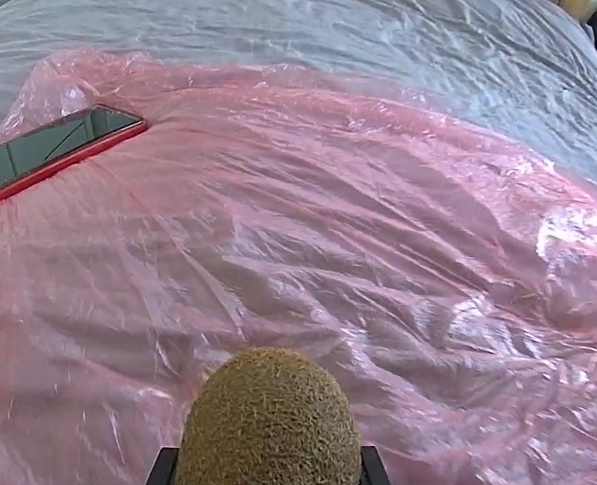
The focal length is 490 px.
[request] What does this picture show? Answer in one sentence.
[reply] A red-edged phone lies on a crinkled, see-through pink plastic sheet over a grey surface, with a fuzzy brown rounded object at the bottom of the view.
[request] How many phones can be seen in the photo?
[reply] There is one phone.
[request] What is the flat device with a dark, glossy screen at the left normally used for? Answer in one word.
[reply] Communication
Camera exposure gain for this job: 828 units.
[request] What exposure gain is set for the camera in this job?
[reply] 828 units
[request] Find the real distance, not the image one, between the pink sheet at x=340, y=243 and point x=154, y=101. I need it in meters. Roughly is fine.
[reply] 0.23
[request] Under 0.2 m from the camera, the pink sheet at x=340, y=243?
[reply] nope
